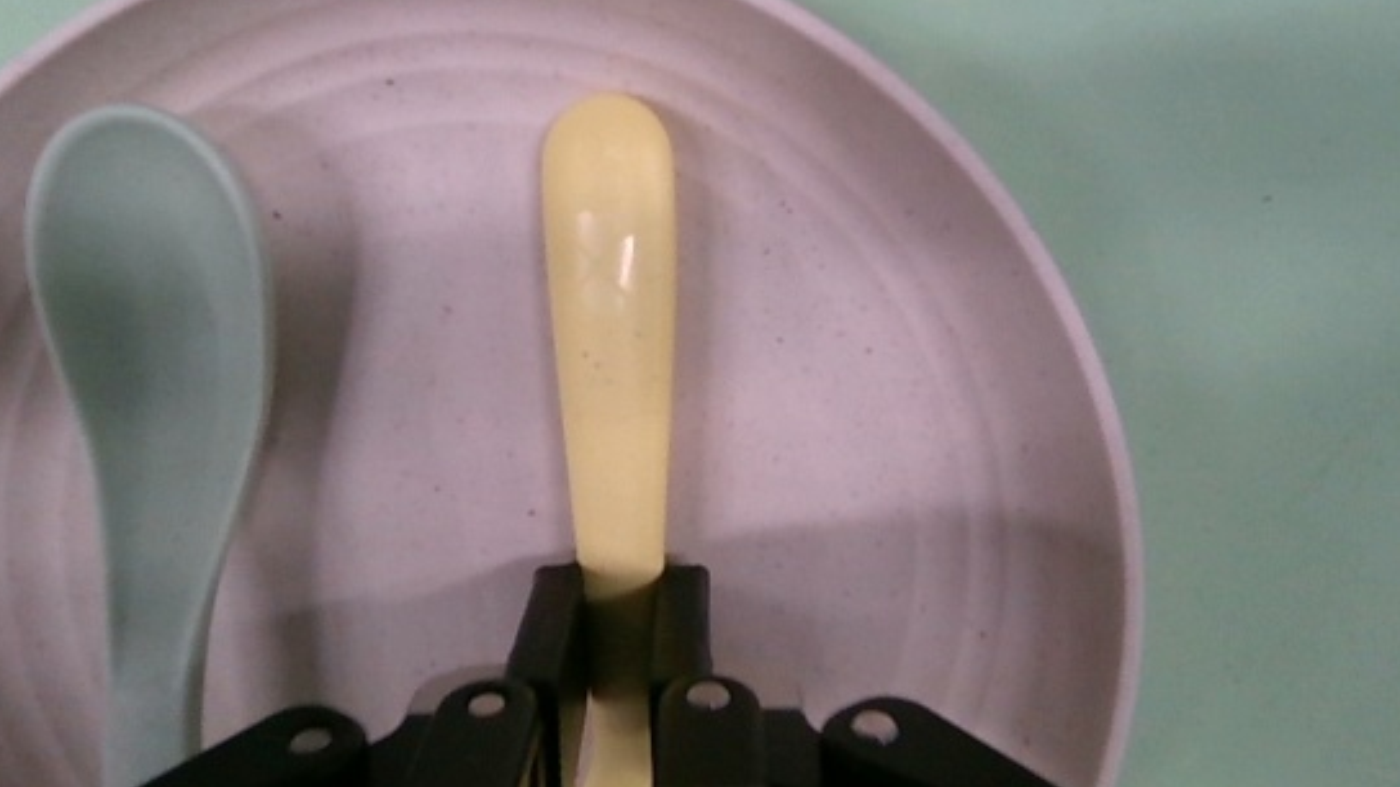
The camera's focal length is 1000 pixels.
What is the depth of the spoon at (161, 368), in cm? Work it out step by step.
True size ≈ 8.9 cm
Edge pixels: (123, 105), (205, 667)
Size in pixels = √((205 - 123)² + (667 - 105)²) = 568 px
Depth = focal length · true size / size in pixels = 1000 · 8.9 / 568 = 15.7 cm
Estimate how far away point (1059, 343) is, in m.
0.149
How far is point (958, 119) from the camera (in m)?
0.162
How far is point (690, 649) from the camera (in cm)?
13.2
